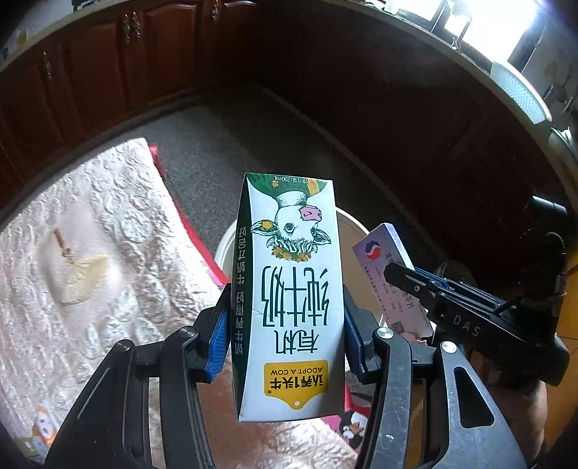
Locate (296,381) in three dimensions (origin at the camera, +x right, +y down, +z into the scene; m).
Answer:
(0.003, 0.059, 0.077)

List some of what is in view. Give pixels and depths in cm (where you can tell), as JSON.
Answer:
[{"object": "white bin", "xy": [344, 224], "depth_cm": 38.0}, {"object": "medicine box", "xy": [380, 282], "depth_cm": 19.3}, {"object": "quilted pale cloth", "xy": [87, 235]}]

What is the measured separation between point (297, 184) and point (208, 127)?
1.183 m

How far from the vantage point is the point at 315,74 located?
959 millimetres

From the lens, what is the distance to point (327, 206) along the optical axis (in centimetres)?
10.8

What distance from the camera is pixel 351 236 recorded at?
0.382 metres

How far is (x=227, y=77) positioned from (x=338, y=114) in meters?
0.717

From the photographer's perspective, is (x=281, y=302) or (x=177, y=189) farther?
(x=177, y=189)

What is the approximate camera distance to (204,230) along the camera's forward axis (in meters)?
0.783

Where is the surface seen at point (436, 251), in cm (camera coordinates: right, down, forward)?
(73.9, 8.0, 96.6)

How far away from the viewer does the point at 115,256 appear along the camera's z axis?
0.533ft

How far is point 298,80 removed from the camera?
3.465ft

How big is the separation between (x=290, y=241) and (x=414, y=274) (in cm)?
11.9

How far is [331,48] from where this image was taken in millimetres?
795

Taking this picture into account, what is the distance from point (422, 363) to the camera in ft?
0.203

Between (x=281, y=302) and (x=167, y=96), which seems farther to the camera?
(x=167, y=96)

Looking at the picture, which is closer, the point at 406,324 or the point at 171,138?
the point at 406,324

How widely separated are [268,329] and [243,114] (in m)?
1.348
